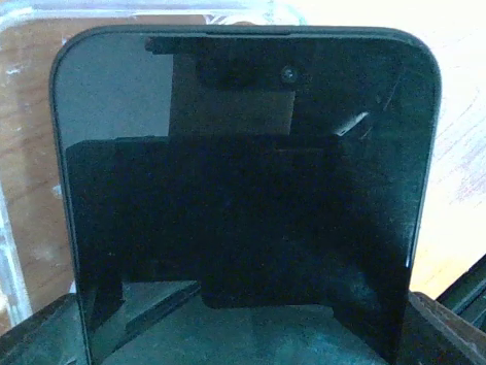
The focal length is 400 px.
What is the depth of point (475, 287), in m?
0.285
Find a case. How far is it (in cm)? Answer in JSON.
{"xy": [8, 47], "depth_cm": 7.3}
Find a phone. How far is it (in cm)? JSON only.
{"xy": [244, 164], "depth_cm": 7.6}
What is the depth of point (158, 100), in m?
0.072
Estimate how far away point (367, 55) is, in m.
0.071
